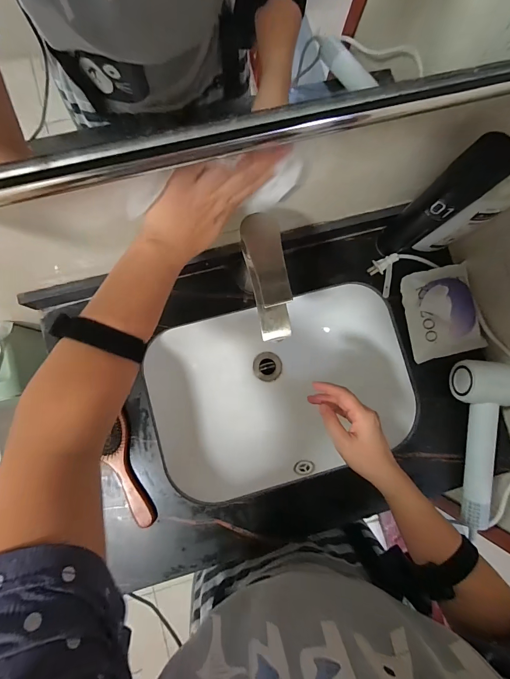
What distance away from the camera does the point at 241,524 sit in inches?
20.44

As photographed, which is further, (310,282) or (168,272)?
(310,282)

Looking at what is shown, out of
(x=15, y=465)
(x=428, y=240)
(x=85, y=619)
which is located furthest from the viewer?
(x=428, y=240)

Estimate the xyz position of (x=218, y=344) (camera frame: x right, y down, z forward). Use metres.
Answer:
(-0.074, 0.009, 0.675)

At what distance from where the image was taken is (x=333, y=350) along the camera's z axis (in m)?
0.67

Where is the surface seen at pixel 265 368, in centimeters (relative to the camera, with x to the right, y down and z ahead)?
(2.2, 6.2, 70.6)

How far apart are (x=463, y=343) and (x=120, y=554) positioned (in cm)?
63.4

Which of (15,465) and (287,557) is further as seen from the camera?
(287,557)

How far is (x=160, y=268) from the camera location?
331 mm

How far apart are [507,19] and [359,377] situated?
536 millimetres

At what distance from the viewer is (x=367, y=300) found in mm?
624

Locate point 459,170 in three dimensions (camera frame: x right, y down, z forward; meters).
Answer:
(0.237, -0.196, 0.386)

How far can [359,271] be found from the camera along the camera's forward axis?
587 millimetres

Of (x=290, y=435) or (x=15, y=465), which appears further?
(x=290, y=435)

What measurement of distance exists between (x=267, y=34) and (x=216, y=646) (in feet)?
2.24

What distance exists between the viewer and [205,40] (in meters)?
0.55

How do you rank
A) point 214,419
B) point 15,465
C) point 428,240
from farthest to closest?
point 214,419, point 428,240, point 15,465

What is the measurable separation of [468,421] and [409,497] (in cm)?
22.8

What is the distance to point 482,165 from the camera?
36.8 centimetres

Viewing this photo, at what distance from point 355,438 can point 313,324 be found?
30.6 centimetres

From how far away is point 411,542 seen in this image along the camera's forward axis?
1.301 feet

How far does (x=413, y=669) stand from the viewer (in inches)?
10.23

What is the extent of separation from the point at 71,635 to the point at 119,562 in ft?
1.25
